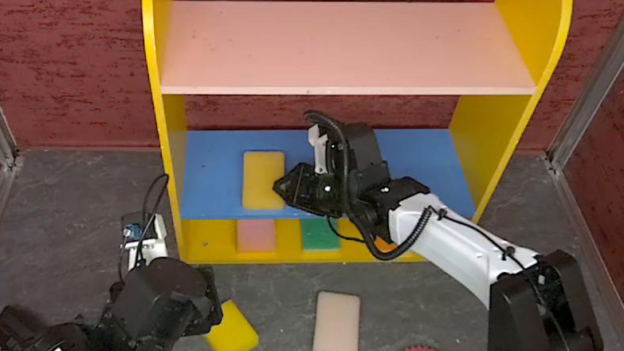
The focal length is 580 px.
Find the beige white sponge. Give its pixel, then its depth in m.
(337, 324), 0.958 m
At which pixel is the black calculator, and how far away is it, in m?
(3, 333), 0.939 m
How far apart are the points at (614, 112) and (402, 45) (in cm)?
56.4
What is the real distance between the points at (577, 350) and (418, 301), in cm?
45.9
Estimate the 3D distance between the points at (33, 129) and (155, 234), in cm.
74.9
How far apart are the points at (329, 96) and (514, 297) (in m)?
0.699
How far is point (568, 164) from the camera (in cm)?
126.3
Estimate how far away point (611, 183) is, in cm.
110.8
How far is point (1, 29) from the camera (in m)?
1.051
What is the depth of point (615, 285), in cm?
109.0
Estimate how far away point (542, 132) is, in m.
1.236
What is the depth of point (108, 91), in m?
1.156
